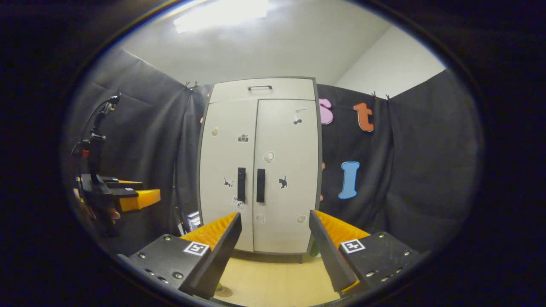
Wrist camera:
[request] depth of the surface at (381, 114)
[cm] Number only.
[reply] 89.8
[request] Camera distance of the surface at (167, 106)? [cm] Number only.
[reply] 69.6
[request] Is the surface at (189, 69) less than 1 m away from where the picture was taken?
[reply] No.
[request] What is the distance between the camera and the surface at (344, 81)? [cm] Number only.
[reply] 190.7
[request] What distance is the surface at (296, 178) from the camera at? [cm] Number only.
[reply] 53.1
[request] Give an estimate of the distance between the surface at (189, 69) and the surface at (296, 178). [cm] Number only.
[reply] 262.2
